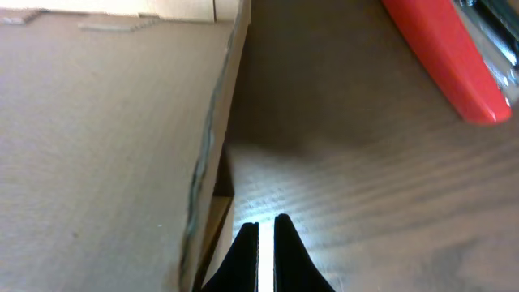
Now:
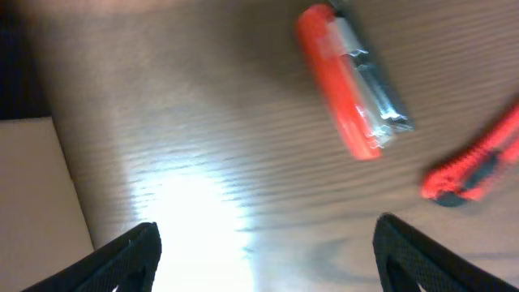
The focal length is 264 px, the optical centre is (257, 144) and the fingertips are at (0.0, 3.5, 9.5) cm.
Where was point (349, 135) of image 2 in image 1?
[477, 96]
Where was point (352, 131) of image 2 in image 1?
[479, 90]
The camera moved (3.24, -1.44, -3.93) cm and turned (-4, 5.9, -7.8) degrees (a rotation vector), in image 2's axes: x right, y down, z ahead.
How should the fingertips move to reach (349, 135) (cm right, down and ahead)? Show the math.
Match in image 1: (477, 96)
Lens distortion: small
Without the rotation = (477, 96) rotated by (4, -5.9, 7.8) degrees = (442, 108)
Shift in x = 442 - 349 = 93 px
Pixels from centre = 442 - 257 = 185 px
Depth = (focal length * move right - pixels from centre * move ahead) / shift = (264 * 3.24 - 185 * (-3.93)) / 93 = (855.36 - (-727.05)) / 93 = 1582.41 / 93 = 17.0 cm
Right of the camera = (x - centre x) * depth / focal length = (349 - 257) * 17.0 / 264 = 5.9 cm
Down from the camera = (y - centre y) * depth / focal length = (135 - 144) * 17.0 / 264 = -0.6 cm
Offset = (right, down, depth) - fingertips = (5.9, -0.6, 17.0) - (0.0, 3.5, 9.5) = (5.9, -4.1, 7.5) cm
Between the fingers? no
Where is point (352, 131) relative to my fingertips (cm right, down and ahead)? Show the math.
Match in image 1: (479, 90)
Lens distortion: small
Without the rotation = (479, 90) rotated by (4, -5.9, 7.8) degrees = (444, 103)
Shift in x = 444 - 352 = 92 px
Pixels from centre = 444 - 257 = 187 px
Depth = (focal length * move right - pixels from centre * move ahead) / shift = (264 * 3.24 - 187 * (-3.93)) / 92 = (855.36 - (-734.91)) / 92 = 1590.27 / 92 = 17.3 cm
Right of the camera = (x - centre x) * depth / focal length = (352 - 257) * 17.3 / 264 = 6.2 cm
Down from the camera = (y - centre y) * depth / focal length = (131 - 144) * 17.3 / 264 = -0.9 cm
Offset = (right, down, depth) - fingertips = (6.2, -0.9, 17.3) - (0.0, 3.5, 9.5) = (6.2, -4.4, 7.8) cm
Between the fingers? no
